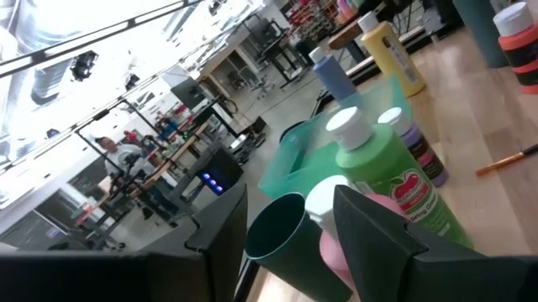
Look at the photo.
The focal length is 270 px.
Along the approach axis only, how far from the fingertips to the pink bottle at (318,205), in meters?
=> It's 0.019 meters.
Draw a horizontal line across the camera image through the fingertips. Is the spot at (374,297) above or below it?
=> The spot at (374,297) appears below the fingertips in the camera image.
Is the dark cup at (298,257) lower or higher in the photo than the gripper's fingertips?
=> In the photo, the dark cup at (298,257) appears lower than the gripper's fingertips.
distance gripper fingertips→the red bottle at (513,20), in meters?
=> Around 0.327 meters to the red bottle at (513,20).
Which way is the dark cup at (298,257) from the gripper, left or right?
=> The answer is right.
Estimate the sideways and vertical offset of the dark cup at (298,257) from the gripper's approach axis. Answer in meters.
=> Aligning the claw with the dark cup at (298,257) in gripper coordinates takes 0.013 meters to the right and 0.110 meters down.
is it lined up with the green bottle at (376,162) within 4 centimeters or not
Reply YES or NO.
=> NO.
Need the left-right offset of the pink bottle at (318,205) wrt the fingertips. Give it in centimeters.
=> Close to 1.3 centimeters to the right.
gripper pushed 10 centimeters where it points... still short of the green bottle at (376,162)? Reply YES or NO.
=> NO.
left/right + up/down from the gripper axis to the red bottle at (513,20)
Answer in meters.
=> The gripper should go 0.235 meters to the right and 0.090 meters up.
